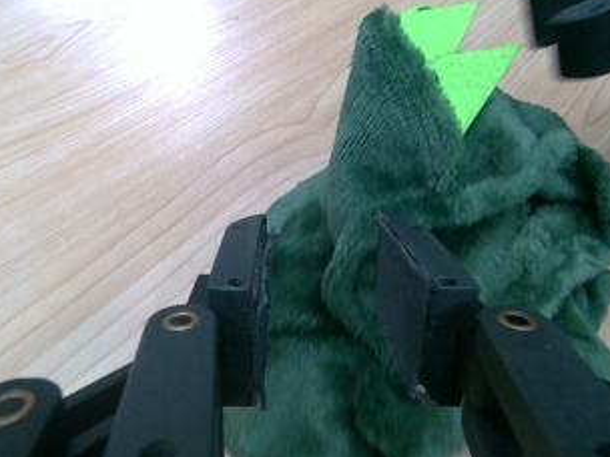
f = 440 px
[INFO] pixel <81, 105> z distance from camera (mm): 240
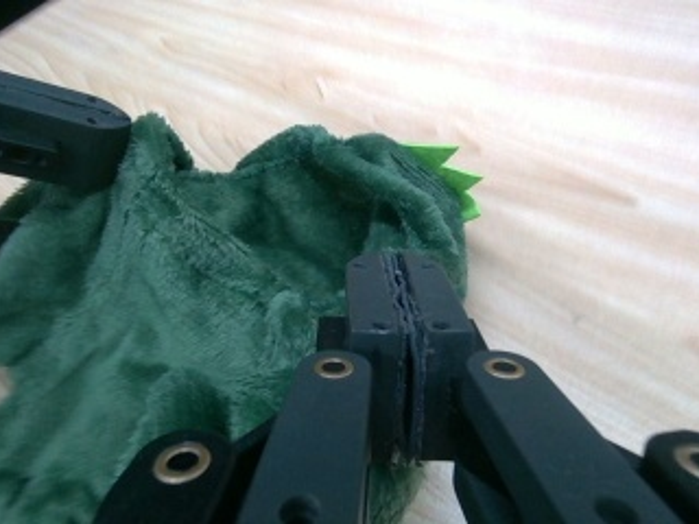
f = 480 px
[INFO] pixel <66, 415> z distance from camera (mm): 167
